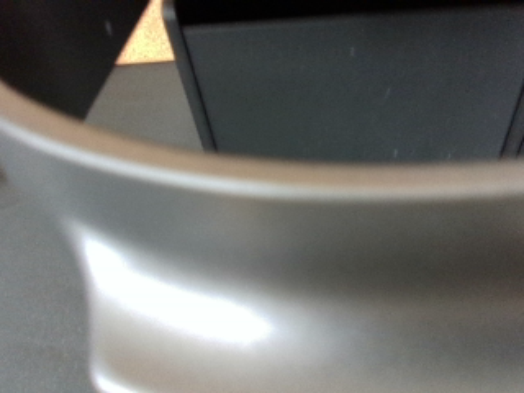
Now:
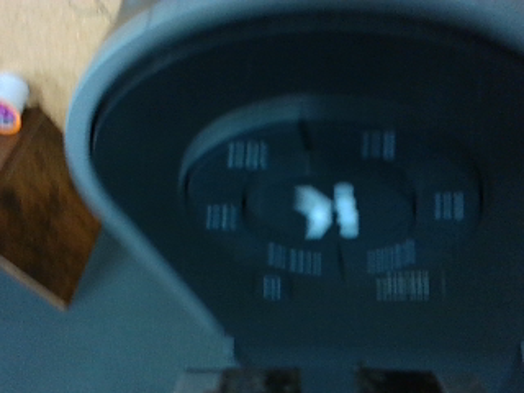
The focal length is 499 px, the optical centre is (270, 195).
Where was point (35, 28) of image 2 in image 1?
out of view
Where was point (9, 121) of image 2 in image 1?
out of view
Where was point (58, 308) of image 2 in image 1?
out of view
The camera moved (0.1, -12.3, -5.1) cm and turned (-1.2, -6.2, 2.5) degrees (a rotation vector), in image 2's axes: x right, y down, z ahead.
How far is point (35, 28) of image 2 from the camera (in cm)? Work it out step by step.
Match in image 1: out of view, so can't triangulate
Depth by eye ~ 46.0 cm
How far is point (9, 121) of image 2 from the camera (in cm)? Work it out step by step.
Match in image 1: out of view, so can't triangulate
Depth by eye ~ 50.5 cm
